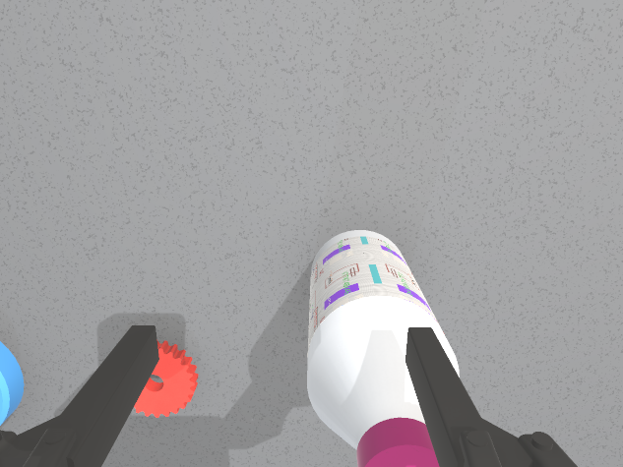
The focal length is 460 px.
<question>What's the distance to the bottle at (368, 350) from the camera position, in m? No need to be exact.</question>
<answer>about 0.18 m</answer>
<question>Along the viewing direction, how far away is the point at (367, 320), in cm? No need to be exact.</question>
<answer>about 19 cm</answer>
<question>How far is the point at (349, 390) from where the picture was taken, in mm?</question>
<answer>about 178 mm</answer>
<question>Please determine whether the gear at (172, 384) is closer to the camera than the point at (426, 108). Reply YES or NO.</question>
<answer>NO</answer>
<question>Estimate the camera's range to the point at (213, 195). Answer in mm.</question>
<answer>about 308 mm</answer>
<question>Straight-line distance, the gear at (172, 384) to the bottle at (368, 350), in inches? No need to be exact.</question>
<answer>about 8 in</answer>
